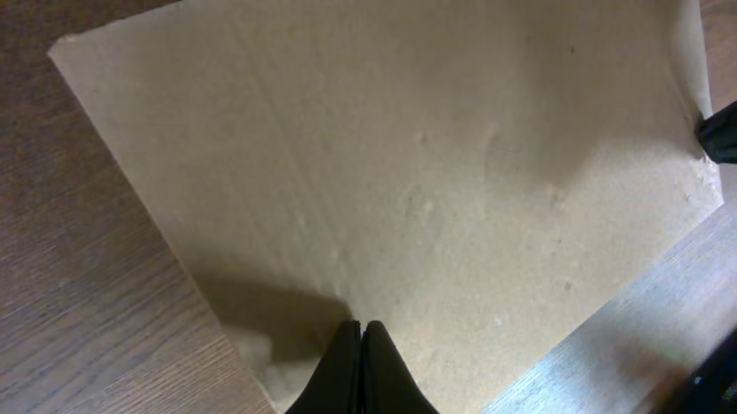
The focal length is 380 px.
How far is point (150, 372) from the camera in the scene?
0.566 ft

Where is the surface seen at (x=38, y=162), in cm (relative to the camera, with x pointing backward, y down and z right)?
(-14.8, -1.8, -13.3)

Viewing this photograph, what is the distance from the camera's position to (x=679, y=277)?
13.32 inches

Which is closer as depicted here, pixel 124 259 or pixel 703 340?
pixel 124 259

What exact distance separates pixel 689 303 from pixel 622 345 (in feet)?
0.31

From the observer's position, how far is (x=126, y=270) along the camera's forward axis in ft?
0.54

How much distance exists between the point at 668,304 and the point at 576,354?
118mm

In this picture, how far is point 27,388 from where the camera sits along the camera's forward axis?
154mm

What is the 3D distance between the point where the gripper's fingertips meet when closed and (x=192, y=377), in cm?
13.0

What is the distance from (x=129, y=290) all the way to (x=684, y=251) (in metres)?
0.43

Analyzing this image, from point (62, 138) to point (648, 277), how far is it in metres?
0.41

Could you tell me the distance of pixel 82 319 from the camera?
0.16 meters

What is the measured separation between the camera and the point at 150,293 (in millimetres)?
169

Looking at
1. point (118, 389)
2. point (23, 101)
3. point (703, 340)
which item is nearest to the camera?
point (23, 101)

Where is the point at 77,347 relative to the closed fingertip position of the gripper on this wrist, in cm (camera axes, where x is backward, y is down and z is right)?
(-6.5, 2.7, -12.5)

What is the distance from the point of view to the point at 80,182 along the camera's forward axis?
15.4 cm

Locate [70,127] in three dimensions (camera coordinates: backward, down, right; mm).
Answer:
(-151, -33, -122)

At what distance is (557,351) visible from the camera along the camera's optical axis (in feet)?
0.94

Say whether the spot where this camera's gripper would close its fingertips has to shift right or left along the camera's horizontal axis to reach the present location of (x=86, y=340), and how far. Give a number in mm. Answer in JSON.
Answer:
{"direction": "left", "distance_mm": 122}

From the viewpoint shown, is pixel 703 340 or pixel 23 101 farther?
pixel 703 340

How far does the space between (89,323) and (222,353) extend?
0.06 m

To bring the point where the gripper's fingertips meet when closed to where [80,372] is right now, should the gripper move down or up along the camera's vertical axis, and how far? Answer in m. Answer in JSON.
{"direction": "down", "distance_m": 0.038}

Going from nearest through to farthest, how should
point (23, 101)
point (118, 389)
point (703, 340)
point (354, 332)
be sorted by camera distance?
point (354, 332)
point (23, 101)
point (118, 389)
point (703, 340)

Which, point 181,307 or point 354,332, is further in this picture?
point 181,307

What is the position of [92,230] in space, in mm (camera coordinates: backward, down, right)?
(-158, 10, -118)

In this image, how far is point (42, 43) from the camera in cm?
14.5
